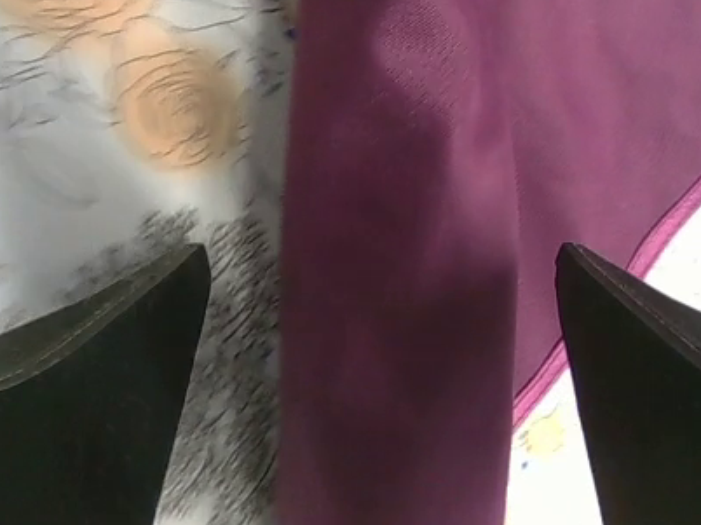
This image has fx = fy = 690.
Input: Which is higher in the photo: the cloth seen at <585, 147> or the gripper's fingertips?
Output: the cloth seen at <585, 147>
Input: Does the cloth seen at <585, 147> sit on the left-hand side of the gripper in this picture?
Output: no
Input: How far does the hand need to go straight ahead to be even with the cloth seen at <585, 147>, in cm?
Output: 4.8
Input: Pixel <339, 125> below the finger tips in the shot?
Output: no
